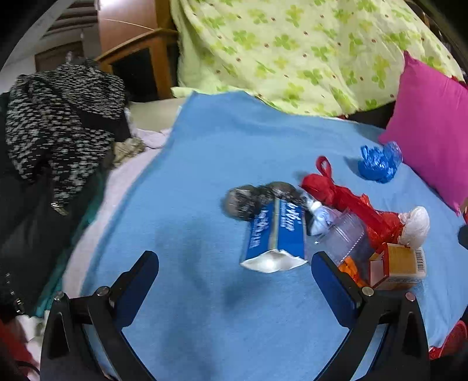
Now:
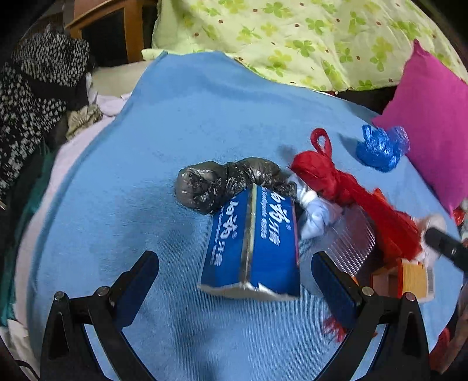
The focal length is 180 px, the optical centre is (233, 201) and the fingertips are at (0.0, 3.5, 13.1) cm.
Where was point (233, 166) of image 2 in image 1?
[263, 188]
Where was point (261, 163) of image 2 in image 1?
[282, 185]
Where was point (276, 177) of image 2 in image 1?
[292, 194]
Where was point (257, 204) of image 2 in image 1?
[279, 209]
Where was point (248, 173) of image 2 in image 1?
[273, 191]
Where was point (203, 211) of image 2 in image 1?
[244, 217]
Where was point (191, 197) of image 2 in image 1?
[237, 208]
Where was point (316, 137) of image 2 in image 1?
[320, 162]
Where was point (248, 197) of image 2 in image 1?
[273, 207]
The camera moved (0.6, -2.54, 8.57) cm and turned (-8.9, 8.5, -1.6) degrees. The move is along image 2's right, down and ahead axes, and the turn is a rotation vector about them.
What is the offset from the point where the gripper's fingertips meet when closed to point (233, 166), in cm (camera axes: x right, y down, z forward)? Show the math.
In image 1: (263, 188)
Lens distortion: small
With the camera's turn undone = (263, 188) rotated by (8.9, -8.5, 1.6) degrees = (237, 160)
Disparity in y = 160 - 166 = -6 px, too small to triangulate
Depth ≈ 17.2 cm
Right of the camera = (x - centre x) × depth / focal length = (233 - 233) × 17.2 / 180 = 0.0 cm
Down from the camera = (y - centre y) × depth / focal length = (166 - 201) × 17.2 / 180 = -3.3 cm
From the fingertips = (right, down, depth) - fingertips = (0.0, -3.3, 17.2) - (0.0, 3.5, 13.1) = (0.0, -6.8, 4.1) cm
Would the fingertips close on that exact spot? no
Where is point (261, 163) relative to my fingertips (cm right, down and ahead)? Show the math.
In image 1: (282, 185)
Lens distortion: small
With the camera's turn undone = (282, 185) rotated by (8.9, -8.5, 1.6) degrees = (256, 158)
Disparity in x = 256 - 261 = -5 px, too small to triangulate
Depth ≈ 18.0 cm
Right of the camera = (x - centre x) × depth / focal length = (261 - 233) × 18.0 / 180 = 2.8 cm
Down from the camera = (y - centre y) × depth / focal length = (163 - 201) × 18.0 / 180 = -3.8 cm
From the fingertips = (right, down, depth) - fingertips = (2.8, -3.8, 18.0) - (0.0, 3.5, 13.1) = (2.8, -7.3, 4.9) cm
Would the fingertips close on that exact spot? no
